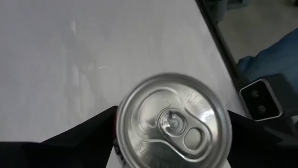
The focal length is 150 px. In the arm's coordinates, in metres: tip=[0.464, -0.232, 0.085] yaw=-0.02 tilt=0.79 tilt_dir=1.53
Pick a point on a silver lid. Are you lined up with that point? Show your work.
Silver lid: pixel (173, 122)
Where the gripper would land if it went straight down: (164, 111)
Error right in the picture: about 0.000 m
Error up in the picture: about -0.014 m
Picture right, in the arm's axes = (cos(yaw), sin(yaw)) = (cos(-0.02), sin(-0.02)) = (1.000, -0.020)
Picture up, in the arm's axes = (-sin(yaw), cos(yaw)) = (0.020, 1.000)
Move = error right * picture right + error up * picture up = 0.000 * (1.000, -0.020) + (-0.014) * (0.020, 1.000) = (0.000, -0.014) m
Goal = tip + move = (0.464, -0.232) + (0.000, -0.014) = (0.464, -0.246) m
Length of the move = sqrt(0.000^2 + (-0.014)^2) = 0.014 m
Lined up (within 0.02 m)? 0.014 < 0.02, so yes
